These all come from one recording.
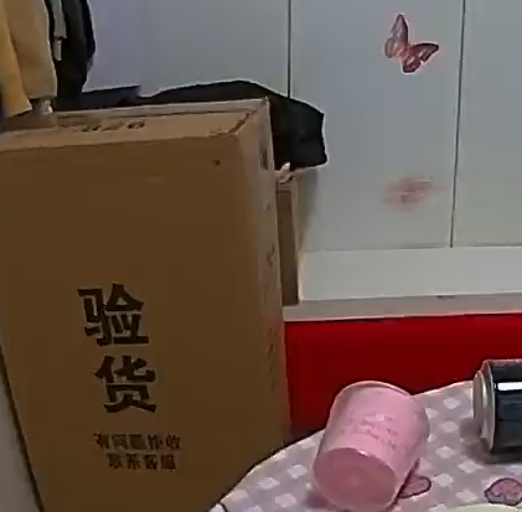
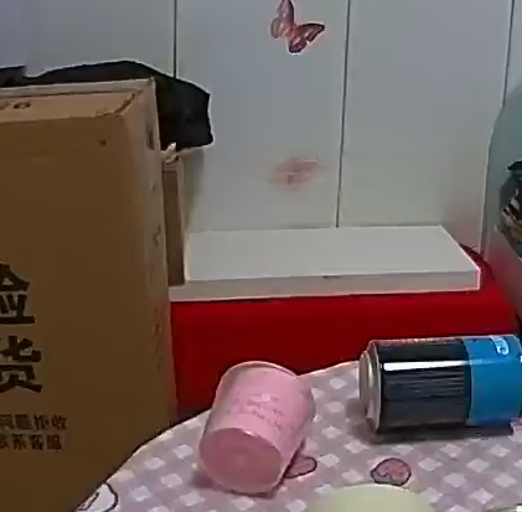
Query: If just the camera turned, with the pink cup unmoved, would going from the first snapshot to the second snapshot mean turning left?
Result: no
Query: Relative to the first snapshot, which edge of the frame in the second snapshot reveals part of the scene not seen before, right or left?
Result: right
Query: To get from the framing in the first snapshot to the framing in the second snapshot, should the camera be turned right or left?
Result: right
